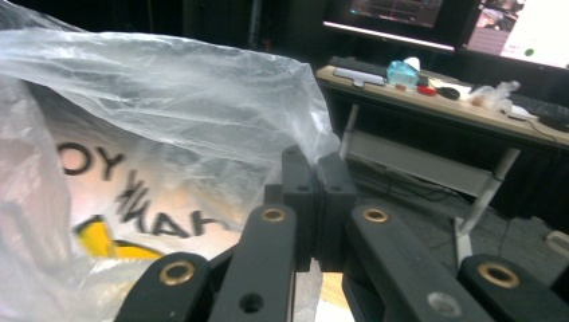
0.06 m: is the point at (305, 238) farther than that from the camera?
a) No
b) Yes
b)
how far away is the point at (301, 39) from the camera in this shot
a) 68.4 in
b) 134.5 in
a)
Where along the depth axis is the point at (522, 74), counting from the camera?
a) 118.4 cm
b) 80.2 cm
a)
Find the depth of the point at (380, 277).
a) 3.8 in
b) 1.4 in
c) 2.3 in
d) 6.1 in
c)
